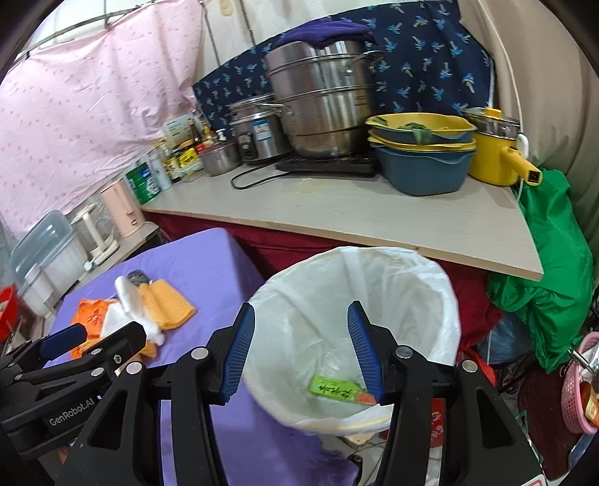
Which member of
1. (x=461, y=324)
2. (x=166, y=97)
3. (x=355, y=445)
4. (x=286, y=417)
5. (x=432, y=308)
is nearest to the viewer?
(x=286, y=417)

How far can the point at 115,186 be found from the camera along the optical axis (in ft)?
2.237

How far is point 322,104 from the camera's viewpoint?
44.1cm

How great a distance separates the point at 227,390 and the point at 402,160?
41.1 centimetres

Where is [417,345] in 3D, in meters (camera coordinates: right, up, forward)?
(0.159, -0.129, 0.270)

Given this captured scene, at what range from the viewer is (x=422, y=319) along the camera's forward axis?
0.825 ft

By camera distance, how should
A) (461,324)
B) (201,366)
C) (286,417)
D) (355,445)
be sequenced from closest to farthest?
(201,366) → (286,417) → (355,445) → (461,324)

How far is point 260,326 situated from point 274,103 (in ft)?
1.678

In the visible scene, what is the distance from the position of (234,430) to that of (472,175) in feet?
2.146

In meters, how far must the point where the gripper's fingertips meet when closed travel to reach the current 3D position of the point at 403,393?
0.080

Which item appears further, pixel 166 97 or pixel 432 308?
pixel 166 97

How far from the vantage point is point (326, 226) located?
383mm

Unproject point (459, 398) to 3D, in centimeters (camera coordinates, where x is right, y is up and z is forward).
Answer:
(5.2, -4.9, 5.2)

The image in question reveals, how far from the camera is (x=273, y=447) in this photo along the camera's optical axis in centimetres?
17.1

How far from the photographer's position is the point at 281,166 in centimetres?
60.6

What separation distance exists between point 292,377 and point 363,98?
602mm

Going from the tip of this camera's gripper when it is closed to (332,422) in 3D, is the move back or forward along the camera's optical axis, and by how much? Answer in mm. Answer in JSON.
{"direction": "forward", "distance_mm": 32}

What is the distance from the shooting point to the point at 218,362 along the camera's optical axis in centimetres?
7.4

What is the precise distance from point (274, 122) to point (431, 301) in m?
0.723

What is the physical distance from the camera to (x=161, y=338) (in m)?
0.281

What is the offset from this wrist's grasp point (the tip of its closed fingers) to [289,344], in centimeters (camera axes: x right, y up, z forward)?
(-2.0, -10.7, 20.9)

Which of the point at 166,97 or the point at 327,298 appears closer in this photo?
the point at 327,298

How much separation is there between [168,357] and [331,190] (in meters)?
0.447

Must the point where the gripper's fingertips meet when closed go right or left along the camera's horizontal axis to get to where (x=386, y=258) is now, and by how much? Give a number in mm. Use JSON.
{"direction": "right", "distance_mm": 114}

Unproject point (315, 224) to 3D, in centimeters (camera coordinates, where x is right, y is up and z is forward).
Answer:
(2.3, 4.6, 39.6)

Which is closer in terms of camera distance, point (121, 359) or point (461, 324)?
point (121, 359)

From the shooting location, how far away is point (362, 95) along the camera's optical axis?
1.438 ft
